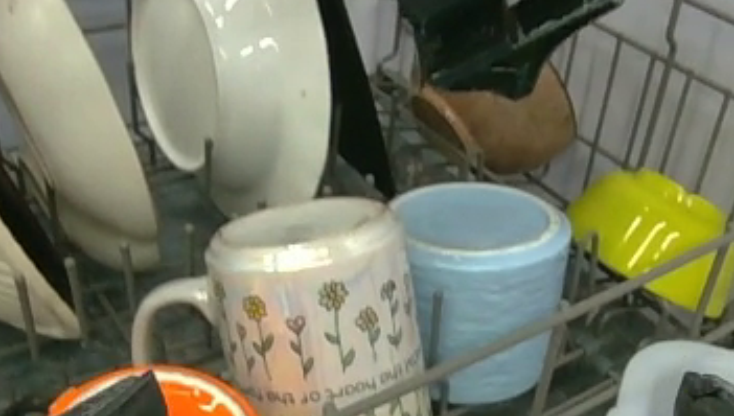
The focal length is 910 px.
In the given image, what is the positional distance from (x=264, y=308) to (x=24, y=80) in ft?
0.516

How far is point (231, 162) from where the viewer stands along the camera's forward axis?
1.702ft

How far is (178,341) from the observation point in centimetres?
42.5

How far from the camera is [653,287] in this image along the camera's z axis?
0.486 m

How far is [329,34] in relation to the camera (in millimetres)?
522

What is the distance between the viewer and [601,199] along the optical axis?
51.6cm

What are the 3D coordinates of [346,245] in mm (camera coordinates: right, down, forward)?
(-7, 15, 361)

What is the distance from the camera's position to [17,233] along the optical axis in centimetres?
43.5

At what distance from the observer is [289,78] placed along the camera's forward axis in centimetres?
48.7

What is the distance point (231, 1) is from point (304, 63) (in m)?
0.052

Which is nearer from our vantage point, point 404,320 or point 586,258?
point 404,320

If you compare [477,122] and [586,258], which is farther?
[477,122]

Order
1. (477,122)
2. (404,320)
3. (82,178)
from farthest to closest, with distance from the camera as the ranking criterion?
1. (477,122)
2. (82,178)
3. (404,320)

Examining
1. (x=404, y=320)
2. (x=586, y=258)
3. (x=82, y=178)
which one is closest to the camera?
(x=404, y=320)

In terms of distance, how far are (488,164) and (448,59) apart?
19.1 cm

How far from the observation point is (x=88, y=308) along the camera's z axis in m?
0.552

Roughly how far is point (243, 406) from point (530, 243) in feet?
0.556

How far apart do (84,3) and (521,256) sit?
0.445 m

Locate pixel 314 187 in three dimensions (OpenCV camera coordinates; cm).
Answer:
(-2.8, -1.1, 50.5)

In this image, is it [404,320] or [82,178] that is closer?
[404,320]

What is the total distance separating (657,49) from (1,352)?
441 mm

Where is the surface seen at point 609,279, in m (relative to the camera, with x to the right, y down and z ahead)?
(0.151, 0.044, 0.551)

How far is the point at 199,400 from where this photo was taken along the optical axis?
0.332m
